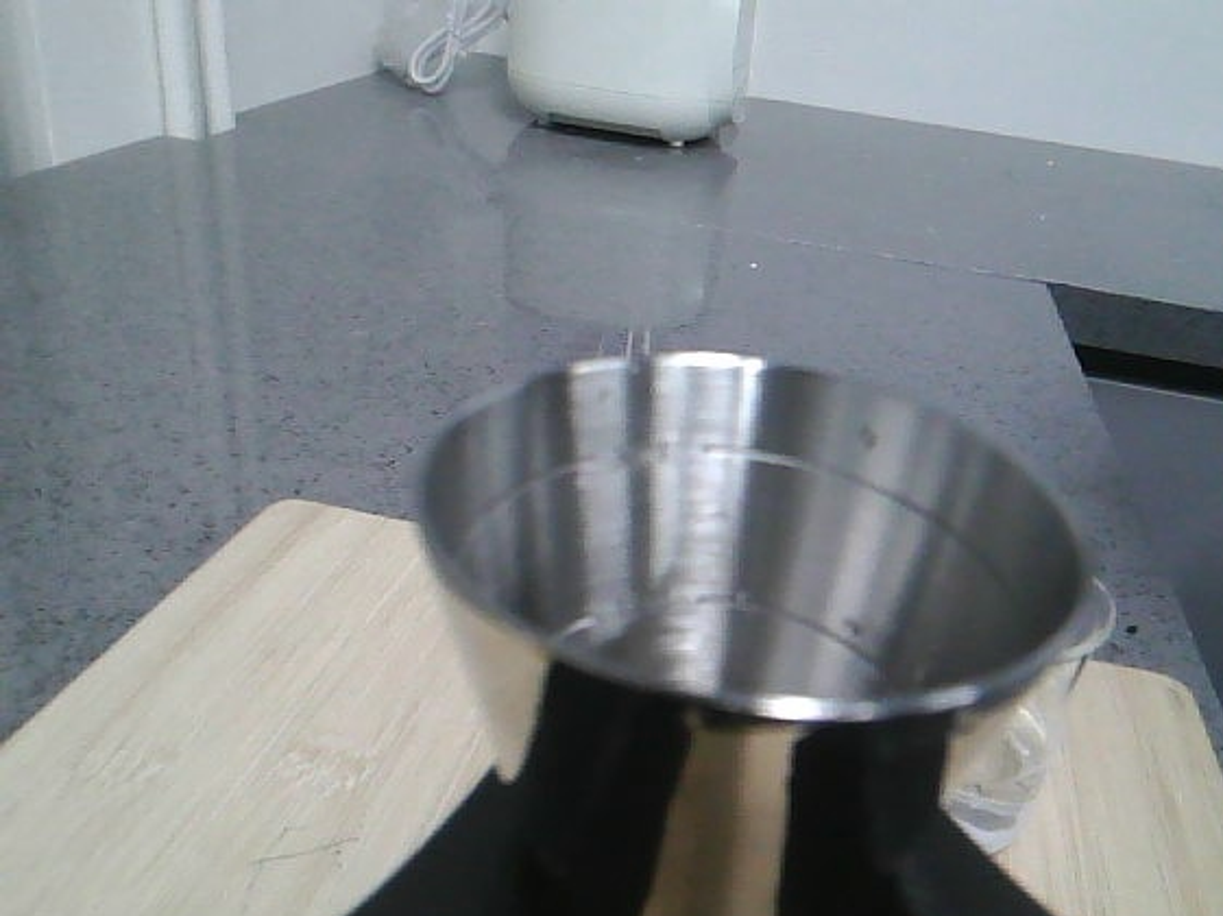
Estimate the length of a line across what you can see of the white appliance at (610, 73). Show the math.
Actual size ≈ 21.1 cm
Opposite edges: (509, 73), (746, 73)
Size in the image = 746 - 509 = 237 px
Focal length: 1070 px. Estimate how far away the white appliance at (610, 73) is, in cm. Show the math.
Distance = focal length · actual size / size in the image = 1070 · 21.1 / 237 = 95.3 cm
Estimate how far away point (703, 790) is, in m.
0.063
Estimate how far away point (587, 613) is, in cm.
10.3
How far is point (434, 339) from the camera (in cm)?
51.0
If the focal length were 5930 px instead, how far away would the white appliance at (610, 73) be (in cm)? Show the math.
Distance = focal length · actual size / size in the image = 5930 · 21.1 / 237 = 527.9 cm
